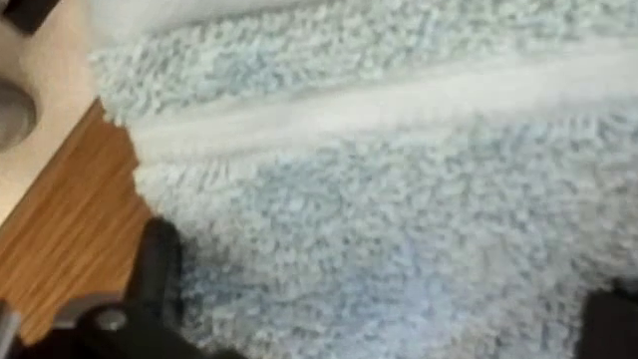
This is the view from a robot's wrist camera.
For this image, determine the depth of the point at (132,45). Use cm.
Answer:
approx. 14.2 centimetres
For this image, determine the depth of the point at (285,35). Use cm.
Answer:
approx. 13.3 centimetres
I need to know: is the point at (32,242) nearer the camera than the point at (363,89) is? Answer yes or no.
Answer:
no
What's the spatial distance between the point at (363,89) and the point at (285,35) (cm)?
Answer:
approx. 1.7 centimetres
